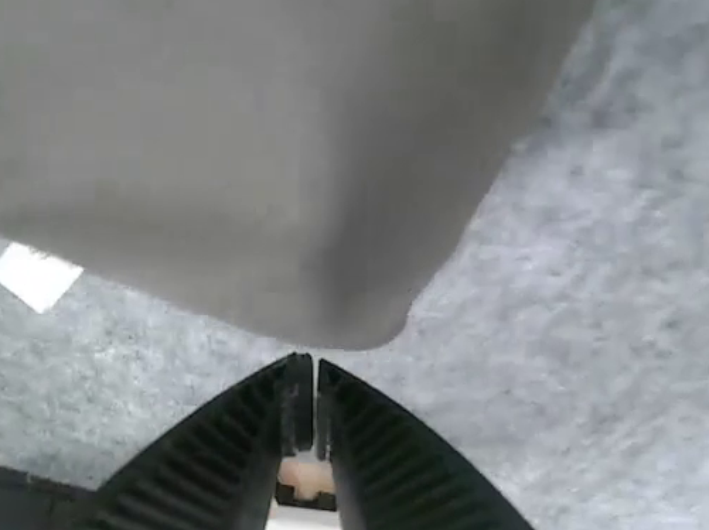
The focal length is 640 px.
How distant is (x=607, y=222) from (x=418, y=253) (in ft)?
0.159

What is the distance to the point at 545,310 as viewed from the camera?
0.181 metres

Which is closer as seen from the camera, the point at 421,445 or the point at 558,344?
the point at 421,445

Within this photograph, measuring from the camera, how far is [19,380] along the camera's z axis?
216 millimetres

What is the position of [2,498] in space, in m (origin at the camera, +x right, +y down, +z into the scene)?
(-0.139, 0.092, 0.252)

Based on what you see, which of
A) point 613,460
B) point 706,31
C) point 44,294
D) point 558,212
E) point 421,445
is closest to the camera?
point 421,445

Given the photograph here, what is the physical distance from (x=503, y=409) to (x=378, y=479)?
0.123 m

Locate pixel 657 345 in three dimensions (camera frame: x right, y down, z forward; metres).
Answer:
(0.089, 0.024, 0.188)

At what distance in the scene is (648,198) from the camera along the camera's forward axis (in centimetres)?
15.6

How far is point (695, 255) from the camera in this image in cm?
16.6

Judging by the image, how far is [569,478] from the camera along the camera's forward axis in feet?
0.772

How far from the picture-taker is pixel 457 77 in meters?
0.139

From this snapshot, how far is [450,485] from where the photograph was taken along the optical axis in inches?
3.73

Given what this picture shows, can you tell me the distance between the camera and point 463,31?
13.3 centimetres

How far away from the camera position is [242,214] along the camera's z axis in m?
0.162

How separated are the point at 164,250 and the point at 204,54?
0.189ft

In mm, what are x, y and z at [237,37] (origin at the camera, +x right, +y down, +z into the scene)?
(-25, -48, 135)

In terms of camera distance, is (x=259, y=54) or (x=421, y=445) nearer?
(x=421, y=445)

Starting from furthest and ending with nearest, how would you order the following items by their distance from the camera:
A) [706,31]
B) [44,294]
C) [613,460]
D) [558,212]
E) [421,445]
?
[613,460], [44,294], [558,212], [706,31], [421,445]

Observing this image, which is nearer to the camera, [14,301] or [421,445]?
[421,445]

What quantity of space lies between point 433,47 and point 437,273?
0.063 metres

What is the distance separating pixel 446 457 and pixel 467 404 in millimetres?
113

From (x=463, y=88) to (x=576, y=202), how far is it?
4.3cm
